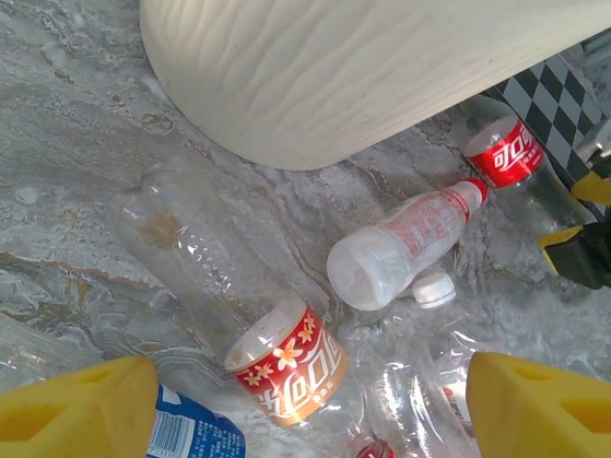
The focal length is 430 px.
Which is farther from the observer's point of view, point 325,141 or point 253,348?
point 325,141

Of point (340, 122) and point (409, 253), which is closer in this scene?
point (340, 122)

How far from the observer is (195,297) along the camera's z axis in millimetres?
281

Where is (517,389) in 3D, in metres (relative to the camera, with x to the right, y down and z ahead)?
(0.036, 0.027, 0.073)

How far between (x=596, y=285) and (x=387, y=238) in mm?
232

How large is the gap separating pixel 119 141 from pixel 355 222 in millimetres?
193

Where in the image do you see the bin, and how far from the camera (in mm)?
(387,54), 182 mm

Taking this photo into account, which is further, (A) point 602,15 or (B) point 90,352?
(B) point 90,352

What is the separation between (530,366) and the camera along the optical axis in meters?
0.082

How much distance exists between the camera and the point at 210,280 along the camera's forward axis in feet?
0.948

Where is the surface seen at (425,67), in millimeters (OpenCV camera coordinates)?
(53, -71, 186)

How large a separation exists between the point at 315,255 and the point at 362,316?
6.3 centimetres

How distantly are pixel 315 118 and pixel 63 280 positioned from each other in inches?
6.76

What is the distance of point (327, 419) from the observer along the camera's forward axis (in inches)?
12.08

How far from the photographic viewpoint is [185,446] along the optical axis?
7.91 inches

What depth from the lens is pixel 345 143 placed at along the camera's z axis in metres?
0.282

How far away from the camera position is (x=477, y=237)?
44.1 cm

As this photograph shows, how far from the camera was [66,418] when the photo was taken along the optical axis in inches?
2.60
